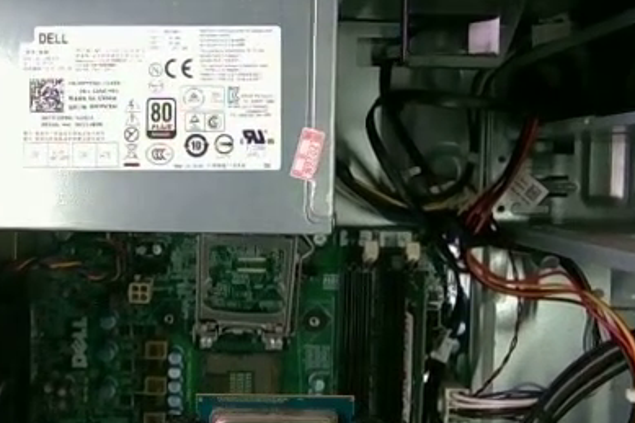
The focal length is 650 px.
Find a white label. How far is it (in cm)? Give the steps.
Position in the image: (134, 98)
Edge pixels: (28, 97), (279, 97)
Apparent size = 279 - 28 = 251 px
Actual size ~ 7.4 cm
Distance from the camera = focal length * actual size / apparent size = 650 * 7.4 / 251 = 19.2 cm
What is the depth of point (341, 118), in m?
0.341
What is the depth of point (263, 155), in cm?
19.1
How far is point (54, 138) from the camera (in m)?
0.191
